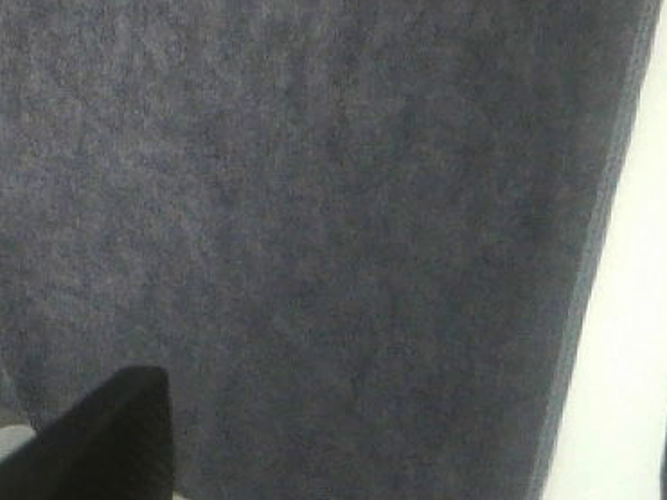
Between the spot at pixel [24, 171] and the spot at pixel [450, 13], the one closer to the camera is the spot at pixel [450, 13].
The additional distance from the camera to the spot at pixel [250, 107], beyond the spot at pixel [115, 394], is 0.24 m.
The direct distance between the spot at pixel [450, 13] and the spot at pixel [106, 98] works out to 0.15 m.
